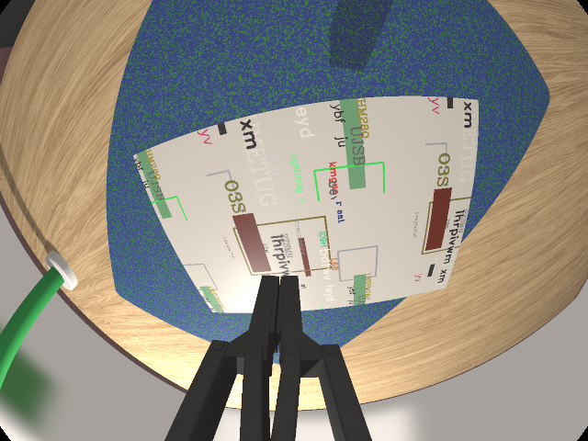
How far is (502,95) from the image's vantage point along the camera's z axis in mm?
108

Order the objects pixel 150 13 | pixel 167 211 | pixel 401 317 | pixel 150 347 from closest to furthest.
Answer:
pixel 150 13 < pixel 167 211 < pixel 401 317 < pixel 150 347

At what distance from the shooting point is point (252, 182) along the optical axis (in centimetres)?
16.8

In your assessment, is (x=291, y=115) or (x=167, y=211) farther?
(x=167, y=211)

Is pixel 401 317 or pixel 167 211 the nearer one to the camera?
pixel 167 211

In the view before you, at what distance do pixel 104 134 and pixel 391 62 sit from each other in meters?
0.251

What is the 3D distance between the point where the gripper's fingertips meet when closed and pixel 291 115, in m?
0.112

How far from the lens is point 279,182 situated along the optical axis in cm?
16.7

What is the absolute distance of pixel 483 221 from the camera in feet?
0.565

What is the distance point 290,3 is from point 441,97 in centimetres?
12.6

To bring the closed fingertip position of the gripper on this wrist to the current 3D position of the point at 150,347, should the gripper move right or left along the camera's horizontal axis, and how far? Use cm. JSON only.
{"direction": "left", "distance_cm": 32.3}

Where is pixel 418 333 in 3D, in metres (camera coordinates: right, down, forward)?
(0.190, 0.172, 0.274)

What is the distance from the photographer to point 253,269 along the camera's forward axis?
0.706ft

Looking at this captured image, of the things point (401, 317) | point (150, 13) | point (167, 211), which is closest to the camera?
point (150, 13)

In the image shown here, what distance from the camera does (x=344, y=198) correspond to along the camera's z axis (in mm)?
171

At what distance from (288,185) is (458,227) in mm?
169

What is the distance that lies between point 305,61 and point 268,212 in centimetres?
11.9

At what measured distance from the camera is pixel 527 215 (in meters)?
0.162

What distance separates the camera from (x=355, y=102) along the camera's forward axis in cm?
13.3

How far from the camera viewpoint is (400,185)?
0.529 ft

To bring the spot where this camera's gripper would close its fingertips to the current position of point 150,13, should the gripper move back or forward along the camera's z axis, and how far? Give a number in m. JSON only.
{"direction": "back", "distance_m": 0.029}

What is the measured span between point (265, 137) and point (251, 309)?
19.6 centimetres

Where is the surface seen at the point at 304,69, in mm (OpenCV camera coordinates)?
(7, -100, 124)

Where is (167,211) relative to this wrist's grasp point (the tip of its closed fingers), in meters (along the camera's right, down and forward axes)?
(-0.111, -0.047, 0.064)

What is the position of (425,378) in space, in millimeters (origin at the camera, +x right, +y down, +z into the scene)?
(341, 408, 405)

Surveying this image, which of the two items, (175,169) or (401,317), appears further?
(401,317)

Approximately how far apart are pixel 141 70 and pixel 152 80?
1.7cm
